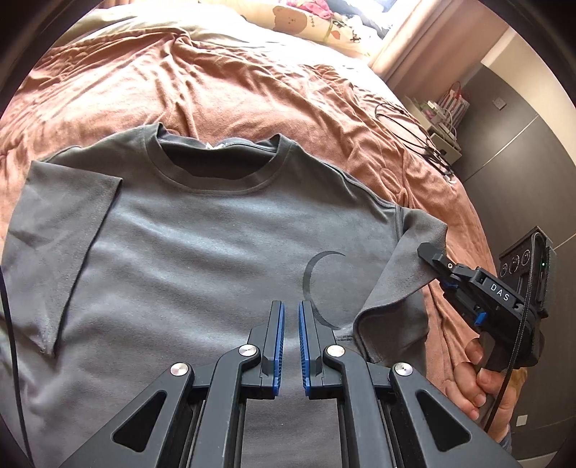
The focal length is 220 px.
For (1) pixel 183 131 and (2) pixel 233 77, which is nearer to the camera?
(1) pixel 183 131

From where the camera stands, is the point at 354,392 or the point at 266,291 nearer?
the point at 354,392

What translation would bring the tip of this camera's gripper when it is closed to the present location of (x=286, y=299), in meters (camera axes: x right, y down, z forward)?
(-0.003, 0.012, 0.077)

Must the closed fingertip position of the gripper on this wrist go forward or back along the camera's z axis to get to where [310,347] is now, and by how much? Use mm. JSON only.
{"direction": "back", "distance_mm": 48}

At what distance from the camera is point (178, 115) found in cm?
24.1

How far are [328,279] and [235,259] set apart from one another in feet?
0.33

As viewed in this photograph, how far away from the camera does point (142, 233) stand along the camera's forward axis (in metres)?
0.18

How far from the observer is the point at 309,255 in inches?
9.45

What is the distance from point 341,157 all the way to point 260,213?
178 mm

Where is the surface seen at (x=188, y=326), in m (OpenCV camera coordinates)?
(-0.083, 0.063, 0.162)

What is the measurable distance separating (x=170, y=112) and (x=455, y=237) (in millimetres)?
596

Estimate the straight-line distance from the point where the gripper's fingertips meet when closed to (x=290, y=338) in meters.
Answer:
0.08

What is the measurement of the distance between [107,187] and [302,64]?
2.061 ft

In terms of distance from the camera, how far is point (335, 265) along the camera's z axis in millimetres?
247

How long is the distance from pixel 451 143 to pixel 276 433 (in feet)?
5.31

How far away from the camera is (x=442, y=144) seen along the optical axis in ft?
3.25

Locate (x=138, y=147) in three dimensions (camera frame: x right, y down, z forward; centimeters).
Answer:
(-17.5, -11.8, 19.2)

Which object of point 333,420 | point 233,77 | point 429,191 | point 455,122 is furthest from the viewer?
point 455,122

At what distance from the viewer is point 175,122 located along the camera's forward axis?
0.24 metres

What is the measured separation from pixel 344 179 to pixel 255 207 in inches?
5.60

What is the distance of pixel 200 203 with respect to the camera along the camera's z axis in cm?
21.7

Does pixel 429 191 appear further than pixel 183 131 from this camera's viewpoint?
Yes

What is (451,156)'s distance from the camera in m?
1.08

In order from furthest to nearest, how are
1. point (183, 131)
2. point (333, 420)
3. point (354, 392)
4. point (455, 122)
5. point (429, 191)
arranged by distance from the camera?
point (455, 122) > point (429, 191) > point (183, 131) > point (333, 420) > point (354, 392)

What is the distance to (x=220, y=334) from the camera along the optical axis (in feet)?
0.56

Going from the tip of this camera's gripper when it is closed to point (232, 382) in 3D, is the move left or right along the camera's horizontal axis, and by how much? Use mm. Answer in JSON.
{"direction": "left", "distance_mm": 18}

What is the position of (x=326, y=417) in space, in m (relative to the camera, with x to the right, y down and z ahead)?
(0.034, 0.154, 0.160)
